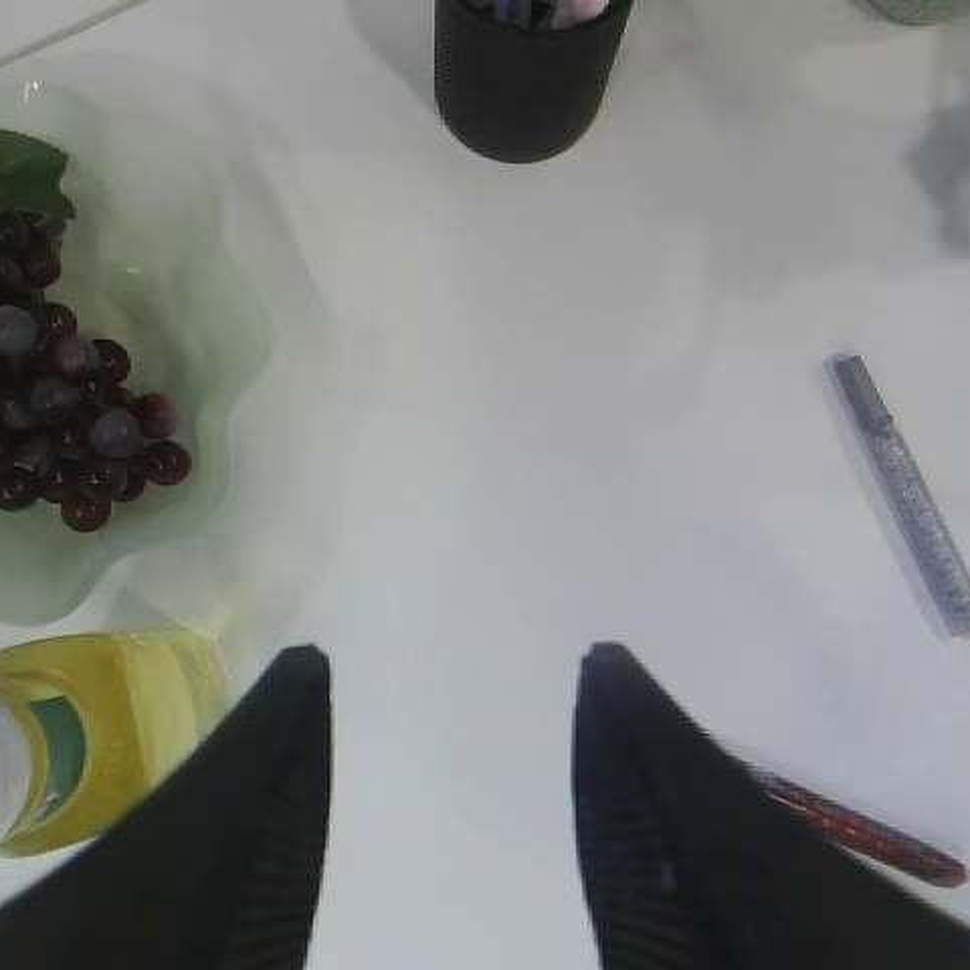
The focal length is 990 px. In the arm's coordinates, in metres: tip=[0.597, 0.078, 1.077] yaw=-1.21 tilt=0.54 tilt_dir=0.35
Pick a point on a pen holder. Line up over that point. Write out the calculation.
Pen holder: pixel (518, 91)
Spot straight below the gripper: (437, 649)
Gap right in the image ≈ 0.031 m
Gap up in the image ≈ 0.227 m
Image right, in the arm's axes = (cos(yaw), sin(yaw)) = (cos(-1.21), sin(-1.21)) = (0.353, -0.936)
Image up, in the arm's axes = (-sin(yaw), cos(yaw)) = (0.936, 0.353)
Move = gap right × image right + gap up × image up = 0.031 × (0.353, -0.936) + 0.227 × (0.936, 0.353) = (0.223, 0.051) m
Goal = tip + move = (0.597, 0.078) + (0.223, 0.051) = (0.820, 0.129) m
Distance to move = √(0.223² + 0.051²) = 0.229 m
Lined up to begin with (within 0.02 m)? 0.229 ≥ 0.02, so no
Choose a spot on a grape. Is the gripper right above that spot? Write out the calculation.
Grape: pixel (114, 435)
Spot straight below the gripper: (437, 649)
Gap right in the image ≈ -0.121 m
Gap up in the image ≈ 0.079 m
Image right, in the arm's axes = (cos(yaw), sin(yaw)) = (cos(-1.21), sin(-1.21)) = (0.353, -0.936)
Image up, in the arm's axes = (-sin(yaw), cos(yaw)) = (0.936, 0.353)
Move = gap right × image right + gap up × image up = -0.121 × (0.353, -0.936) + 0.079 × (0.936, 0.353) = (0.031, 0.141) m
Goal = tip + move = (0.597, 0.078) + (0.031, 0.141) = (0.628, 0.219) m
Distance to move = √(0.031² + 0.141²) = 0.144 m
Lined up (within 0.02 m)? 0.144 ≥ 0.02, so no
